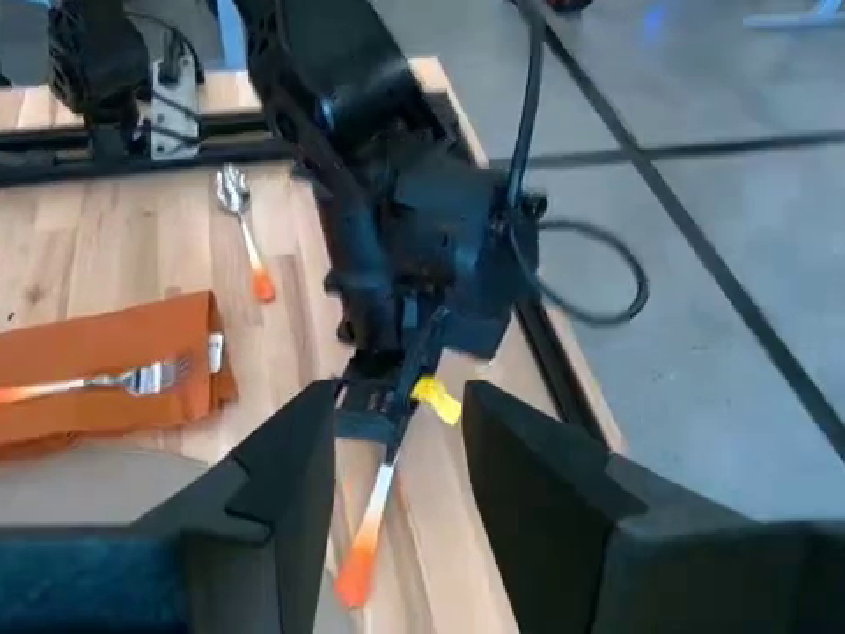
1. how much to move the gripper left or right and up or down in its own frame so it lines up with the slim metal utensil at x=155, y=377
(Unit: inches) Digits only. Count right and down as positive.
(-6.4, 6.1)
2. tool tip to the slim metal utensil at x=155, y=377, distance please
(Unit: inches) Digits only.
15.2
